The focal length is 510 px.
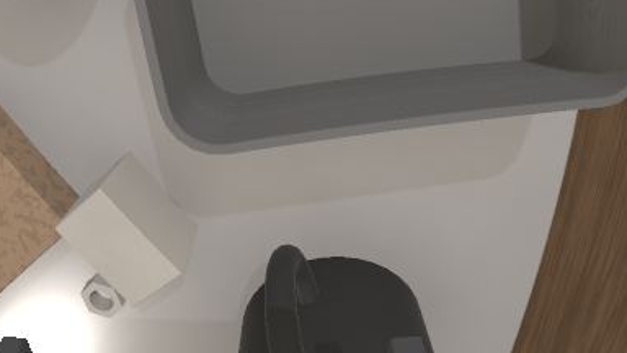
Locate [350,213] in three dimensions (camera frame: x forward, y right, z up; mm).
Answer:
(221, 16, -16)

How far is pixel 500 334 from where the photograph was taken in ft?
0.830

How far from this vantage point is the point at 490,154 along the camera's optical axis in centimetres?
21.2

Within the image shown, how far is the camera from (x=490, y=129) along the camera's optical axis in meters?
0.207

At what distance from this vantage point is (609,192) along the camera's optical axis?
63.5 cm

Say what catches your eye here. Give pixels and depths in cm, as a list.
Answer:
- nut (98, 299): 23.2 cm
- block (129, 231): 17.8 cm
- bin (382, 28): 18.7 cm

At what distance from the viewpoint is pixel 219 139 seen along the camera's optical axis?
14.5cm

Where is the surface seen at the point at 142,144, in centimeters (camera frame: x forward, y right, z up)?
(20.6, -7.1, 1.4)

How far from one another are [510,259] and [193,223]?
15.1cm

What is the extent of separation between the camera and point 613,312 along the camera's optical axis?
0.601m

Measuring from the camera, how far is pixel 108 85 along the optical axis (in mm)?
195

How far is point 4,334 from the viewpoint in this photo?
0.247 meters
